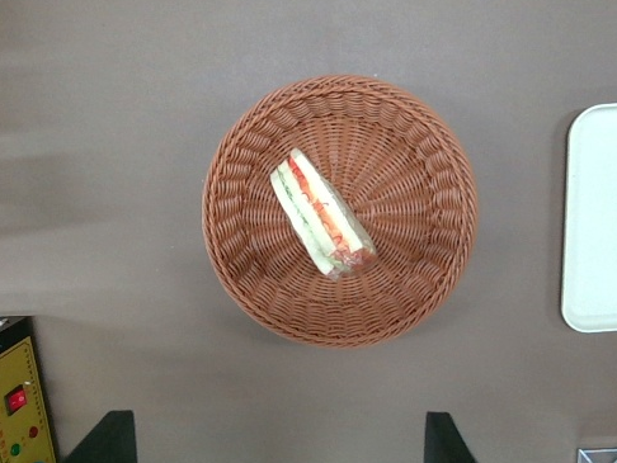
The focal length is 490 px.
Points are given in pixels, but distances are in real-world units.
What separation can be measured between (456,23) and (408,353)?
38.3 centimetres

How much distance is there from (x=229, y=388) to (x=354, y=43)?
443 millimetres

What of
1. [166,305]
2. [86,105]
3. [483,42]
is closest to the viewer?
[483,42]

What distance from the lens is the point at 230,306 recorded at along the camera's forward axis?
608 millimetres

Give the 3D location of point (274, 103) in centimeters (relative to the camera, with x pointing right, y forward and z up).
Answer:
(-3.3, 50.5, 12.8)

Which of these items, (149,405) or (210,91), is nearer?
(210,91)

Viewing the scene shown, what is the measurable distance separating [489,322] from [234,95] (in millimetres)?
404

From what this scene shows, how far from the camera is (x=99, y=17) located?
557mm

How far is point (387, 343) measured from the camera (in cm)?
60.5

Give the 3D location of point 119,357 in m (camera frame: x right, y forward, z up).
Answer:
(-0.242, 0.628, -0.162)

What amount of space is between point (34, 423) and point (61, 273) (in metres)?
0.19

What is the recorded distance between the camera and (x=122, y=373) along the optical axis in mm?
632

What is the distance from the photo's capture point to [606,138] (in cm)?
54.6

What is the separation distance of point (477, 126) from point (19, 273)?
0.58 meters

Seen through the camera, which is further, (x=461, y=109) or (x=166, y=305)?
(x=166, y=305)

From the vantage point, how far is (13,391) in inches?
22.59

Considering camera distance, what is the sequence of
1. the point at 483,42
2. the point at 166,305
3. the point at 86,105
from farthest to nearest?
the point at 166,305 > the point at 86,105 > the point at 483,42

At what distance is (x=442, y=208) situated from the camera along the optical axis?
0.55 meters

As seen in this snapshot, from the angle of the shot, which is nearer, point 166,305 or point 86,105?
point 86,105

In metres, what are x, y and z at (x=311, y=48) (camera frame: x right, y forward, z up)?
(0.004, 0.550, 0.199)

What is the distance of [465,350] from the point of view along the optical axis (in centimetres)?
60.1

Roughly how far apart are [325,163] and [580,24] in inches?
12.15

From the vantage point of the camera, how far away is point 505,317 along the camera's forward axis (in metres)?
0.59
